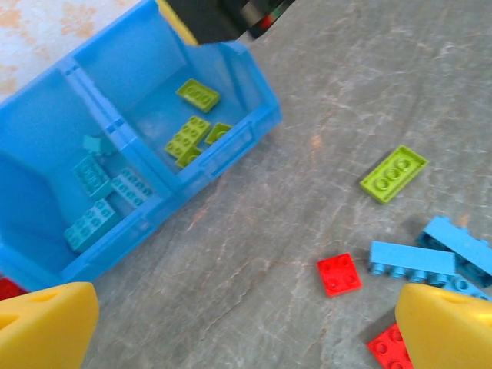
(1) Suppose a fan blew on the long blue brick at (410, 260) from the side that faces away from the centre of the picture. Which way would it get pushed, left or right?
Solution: left
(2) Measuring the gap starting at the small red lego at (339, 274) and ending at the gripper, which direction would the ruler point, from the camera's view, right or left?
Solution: left
